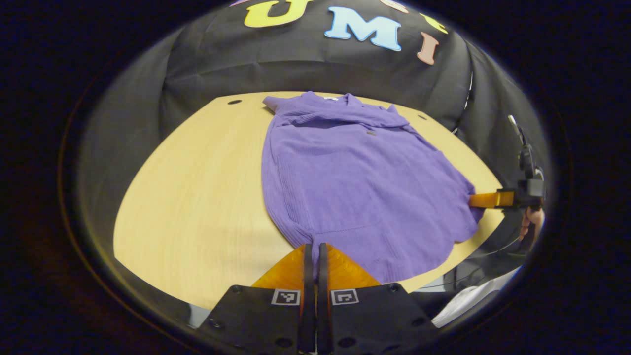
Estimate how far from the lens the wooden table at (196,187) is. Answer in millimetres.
Approximately 203 mm.

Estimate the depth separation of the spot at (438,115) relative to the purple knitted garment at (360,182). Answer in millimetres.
The spot at (438,115) is farther by 458 mm.

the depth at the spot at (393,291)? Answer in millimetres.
I'd say 60 mm.

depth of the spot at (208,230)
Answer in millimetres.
It's about 158 mm away.

